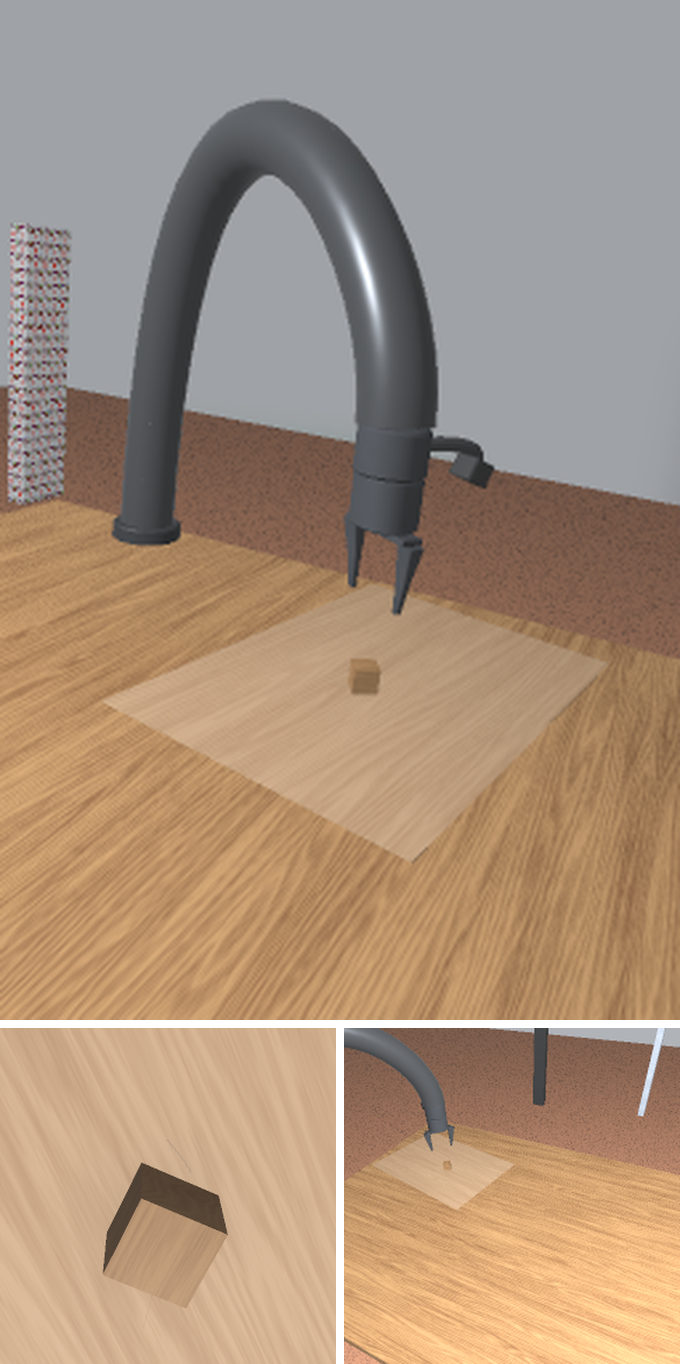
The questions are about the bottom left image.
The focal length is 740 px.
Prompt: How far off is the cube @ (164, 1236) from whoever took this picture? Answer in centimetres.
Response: Estimated at 18.9 centimetres.

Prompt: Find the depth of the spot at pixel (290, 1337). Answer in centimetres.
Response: Roughly 23.2 centimetres from the viewpoint.

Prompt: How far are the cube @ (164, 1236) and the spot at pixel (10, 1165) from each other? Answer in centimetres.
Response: It comes to 5.0 centimetres.

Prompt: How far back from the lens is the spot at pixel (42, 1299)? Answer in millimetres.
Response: The depth is 223 millimetres.

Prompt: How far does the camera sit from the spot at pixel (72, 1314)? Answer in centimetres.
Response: It's about 22.6 centimetres away.

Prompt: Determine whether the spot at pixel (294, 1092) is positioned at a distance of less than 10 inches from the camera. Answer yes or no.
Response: Yes.

